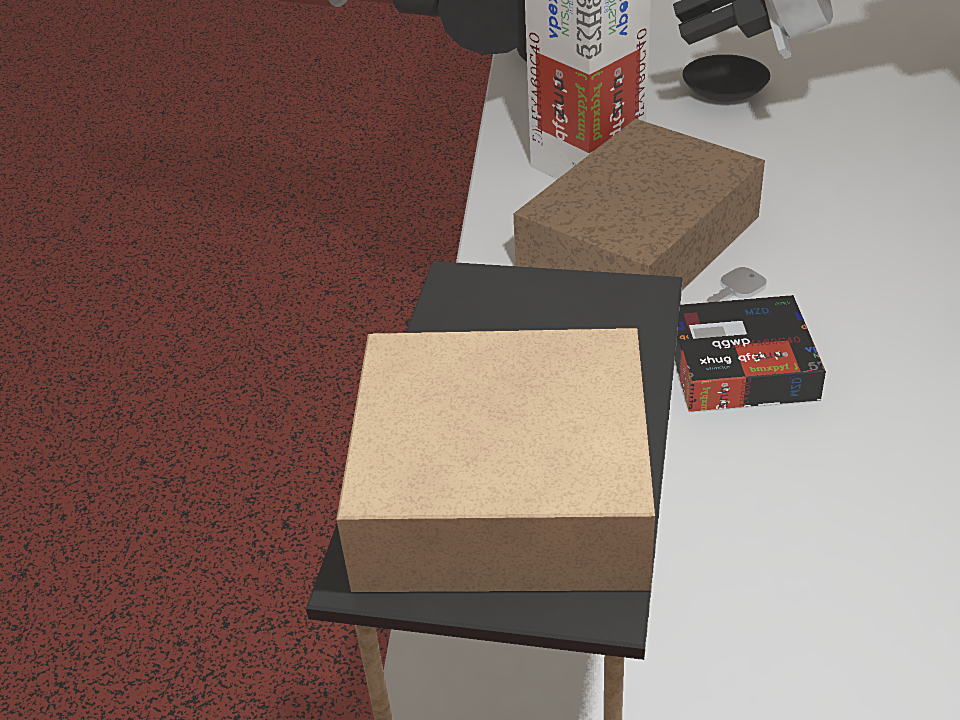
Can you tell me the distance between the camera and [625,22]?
2.885 ft

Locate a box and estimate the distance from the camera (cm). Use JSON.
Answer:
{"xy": [642, 206], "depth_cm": 84.1}

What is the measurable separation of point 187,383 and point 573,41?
1029 mm

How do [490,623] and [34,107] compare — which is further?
[34,107]

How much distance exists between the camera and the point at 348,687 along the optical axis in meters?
1.33

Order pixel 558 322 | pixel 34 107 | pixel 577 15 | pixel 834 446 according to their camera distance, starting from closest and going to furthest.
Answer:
1. pixel 558 322
2. pixel 834 446
3. pixel 577 15
4. pixel 34 107

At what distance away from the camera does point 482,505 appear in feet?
1.29

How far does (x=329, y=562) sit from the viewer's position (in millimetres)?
430

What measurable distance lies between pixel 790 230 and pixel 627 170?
0.13 meters

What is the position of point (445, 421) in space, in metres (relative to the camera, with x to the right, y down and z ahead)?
(-0.012, 0.022, 0.425)

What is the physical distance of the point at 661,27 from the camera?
116.0 centimetres

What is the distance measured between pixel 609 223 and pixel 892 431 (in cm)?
23.2

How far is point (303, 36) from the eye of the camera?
2576mm

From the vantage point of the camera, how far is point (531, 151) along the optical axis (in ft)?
3.20

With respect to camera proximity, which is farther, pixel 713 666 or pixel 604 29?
pixel 604 29

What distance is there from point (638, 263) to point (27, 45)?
87.17 inches

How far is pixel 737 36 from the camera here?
113.7cm

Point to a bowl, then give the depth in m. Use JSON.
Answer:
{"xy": [726, 77], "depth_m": 1.070}

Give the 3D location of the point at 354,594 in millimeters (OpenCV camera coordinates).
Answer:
(-43, 81, 418)
